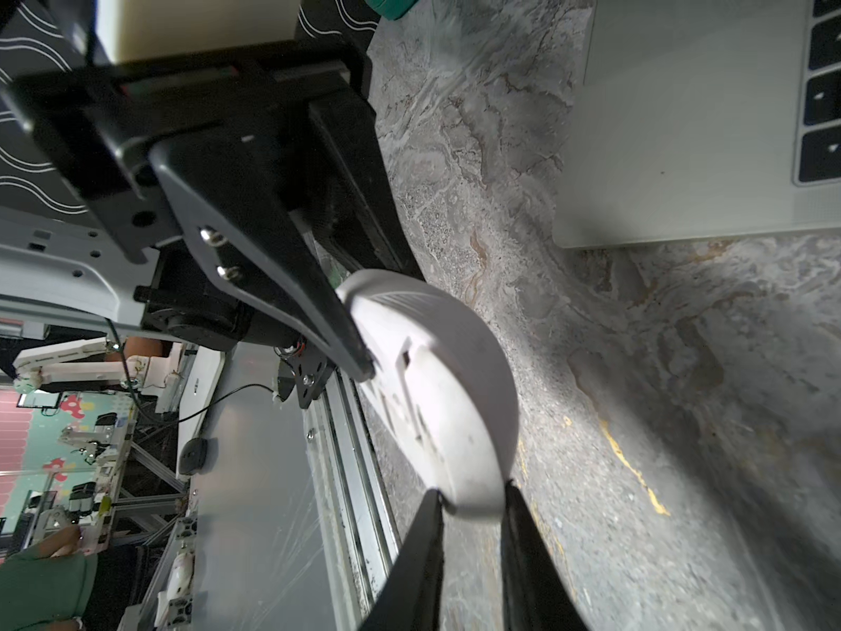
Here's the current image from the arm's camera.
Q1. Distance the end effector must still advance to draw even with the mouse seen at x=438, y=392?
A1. 0.9 cm

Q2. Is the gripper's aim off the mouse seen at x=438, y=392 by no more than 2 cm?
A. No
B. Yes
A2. A. No

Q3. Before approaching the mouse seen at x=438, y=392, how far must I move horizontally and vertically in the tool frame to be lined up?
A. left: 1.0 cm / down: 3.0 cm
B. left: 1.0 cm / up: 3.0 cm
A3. B. left: 1.0 cm / up: 3.0 cm

